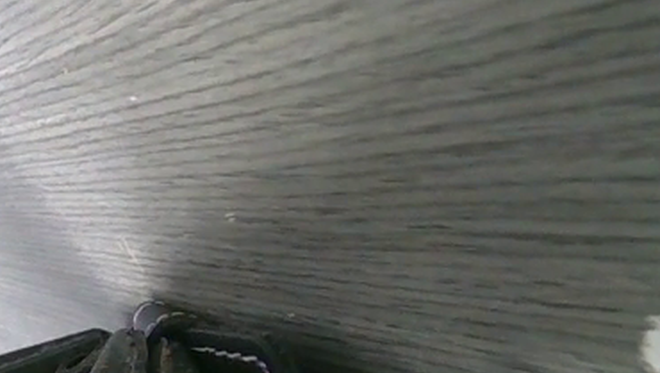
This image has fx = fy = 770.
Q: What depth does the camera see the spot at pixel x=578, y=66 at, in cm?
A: Looks like 6.9 cm.
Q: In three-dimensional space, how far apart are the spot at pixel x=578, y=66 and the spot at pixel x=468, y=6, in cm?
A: About 1.1 cm apart.
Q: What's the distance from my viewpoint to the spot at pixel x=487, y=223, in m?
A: Maybe 0.085 m.
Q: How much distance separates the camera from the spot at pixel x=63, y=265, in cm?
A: I'd estimate 18.8 cm.
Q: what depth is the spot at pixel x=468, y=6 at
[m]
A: Somewhere near 0.072 m.
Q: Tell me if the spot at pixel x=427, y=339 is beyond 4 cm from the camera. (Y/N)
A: Y.
